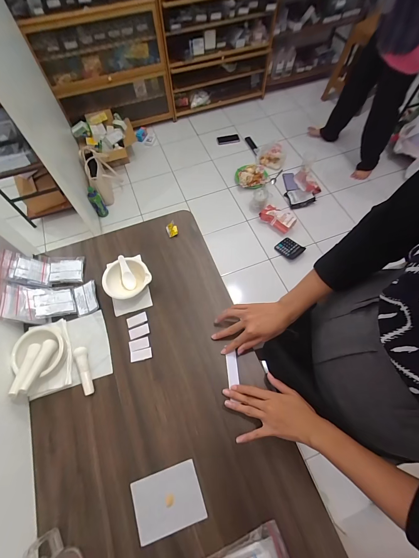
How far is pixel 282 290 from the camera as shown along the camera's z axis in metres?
1.53

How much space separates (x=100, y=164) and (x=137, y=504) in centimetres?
175.1

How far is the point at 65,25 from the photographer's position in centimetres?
149.9

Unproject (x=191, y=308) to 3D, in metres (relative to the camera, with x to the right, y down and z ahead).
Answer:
(-0.040, 0.067, 0.570)

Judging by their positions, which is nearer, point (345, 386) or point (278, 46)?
point (345, 386)

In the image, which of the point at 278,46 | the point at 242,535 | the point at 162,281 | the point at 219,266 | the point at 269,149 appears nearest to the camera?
the point at 242,535

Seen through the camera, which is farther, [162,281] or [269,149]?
[269,149]

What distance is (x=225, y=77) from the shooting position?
6.723 feet

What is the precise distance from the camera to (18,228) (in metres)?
1.58

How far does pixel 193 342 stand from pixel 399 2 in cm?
165.1

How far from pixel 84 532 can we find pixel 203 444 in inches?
8.91

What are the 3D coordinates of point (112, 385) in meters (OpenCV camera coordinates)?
(-0.194, 0.213, 0.506)

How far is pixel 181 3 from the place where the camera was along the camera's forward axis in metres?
1.59

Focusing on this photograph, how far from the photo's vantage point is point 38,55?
4.858 ft

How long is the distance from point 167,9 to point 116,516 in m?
2.37

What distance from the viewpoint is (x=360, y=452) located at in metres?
0.35

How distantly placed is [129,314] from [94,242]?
0.22 meters

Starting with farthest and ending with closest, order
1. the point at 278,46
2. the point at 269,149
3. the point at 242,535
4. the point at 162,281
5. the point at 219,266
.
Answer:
1. the point at 278,46
2. the point at 269,149
3. the point at 219,266
4. the point at 162,281
5. the point at 242,535

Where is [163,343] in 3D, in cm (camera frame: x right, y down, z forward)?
(-9.8, 13.8, 53.9)

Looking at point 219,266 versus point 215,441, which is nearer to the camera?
point 215,441

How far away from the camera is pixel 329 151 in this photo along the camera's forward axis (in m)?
1.89

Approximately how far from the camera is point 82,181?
158.8cm

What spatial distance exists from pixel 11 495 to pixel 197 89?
2.48m
